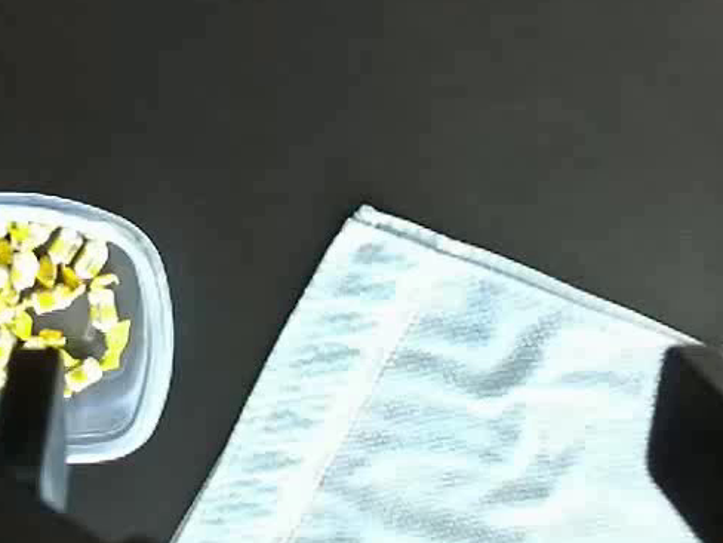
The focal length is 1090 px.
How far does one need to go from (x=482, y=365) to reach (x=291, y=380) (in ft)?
0.384

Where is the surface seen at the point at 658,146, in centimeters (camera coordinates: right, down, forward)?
(16.0, -6.9, 64.4)

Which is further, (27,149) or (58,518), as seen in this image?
(27,149)

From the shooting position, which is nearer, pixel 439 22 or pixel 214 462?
pixel 439 22

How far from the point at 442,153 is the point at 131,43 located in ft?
0.623

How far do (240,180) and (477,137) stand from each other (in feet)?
0.451

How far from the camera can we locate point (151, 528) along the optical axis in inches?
28.97

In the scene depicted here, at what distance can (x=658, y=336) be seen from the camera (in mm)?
682

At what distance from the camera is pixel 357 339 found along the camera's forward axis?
0.678 m

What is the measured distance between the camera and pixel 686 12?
24.38 inches

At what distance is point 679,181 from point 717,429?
1.702 ft

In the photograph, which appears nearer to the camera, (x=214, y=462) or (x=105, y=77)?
(x=105, y=77)

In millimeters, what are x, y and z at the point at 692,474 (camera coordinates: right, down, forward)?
(44, 28, 159)

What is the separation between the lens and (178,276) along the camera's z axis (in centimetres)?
66.8

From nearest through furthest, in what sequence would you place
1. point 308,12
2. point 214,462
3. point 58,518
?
point 58,518 → point 308,12 → point 214,462

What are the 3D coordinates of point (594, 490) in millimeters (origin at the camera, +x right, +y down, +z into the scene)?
(143, 137, 717)

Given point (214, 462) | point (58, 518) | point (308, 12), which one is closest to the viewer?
point (58, 518)

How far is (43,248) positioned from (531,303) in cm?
29.8

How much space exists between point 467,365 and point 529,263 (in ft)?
0.246

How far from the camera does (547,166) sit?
0.647 metres

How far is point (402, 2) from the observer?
2.014 ft

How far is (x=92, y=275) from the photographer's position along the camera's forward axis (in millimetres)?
661

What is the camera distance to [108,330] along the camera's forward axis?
2.209ft
